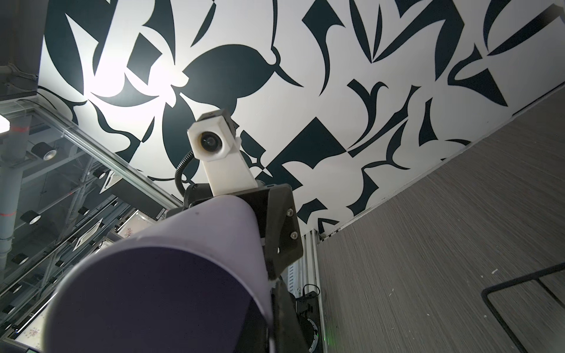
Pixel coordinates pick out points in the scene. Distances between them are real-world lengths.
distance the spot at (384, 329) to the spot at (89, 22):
0.911 meters.
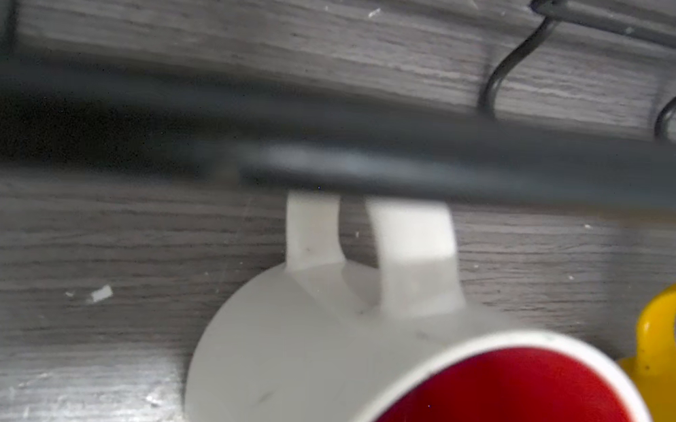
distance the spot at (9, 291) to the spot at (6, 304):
0.004 meters.
